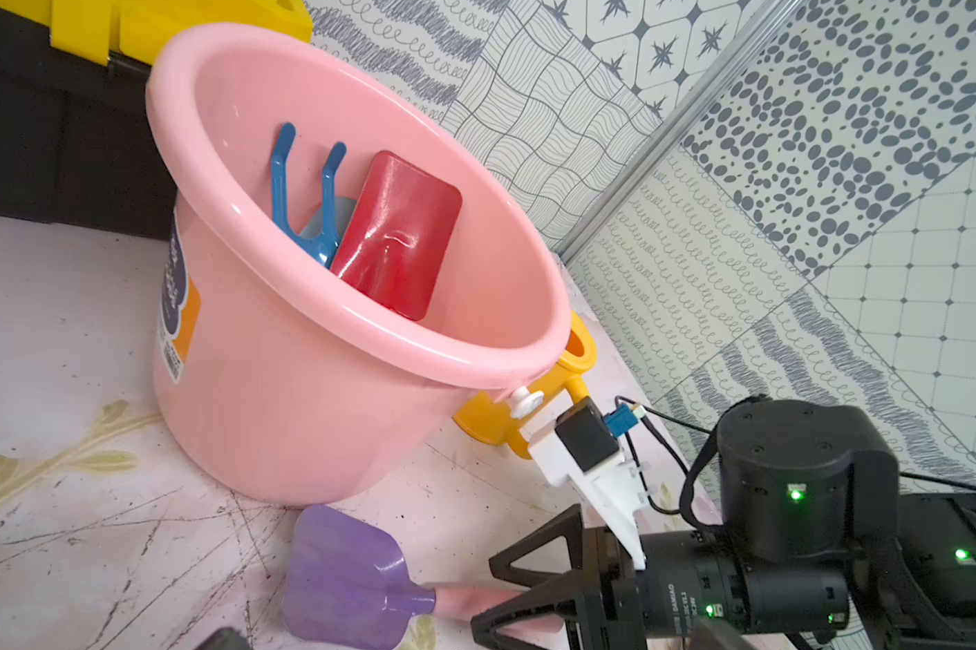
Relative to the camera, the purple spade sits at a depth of 26.6 centimeters.
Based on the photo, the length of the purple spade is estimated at 9.2 centimeters.
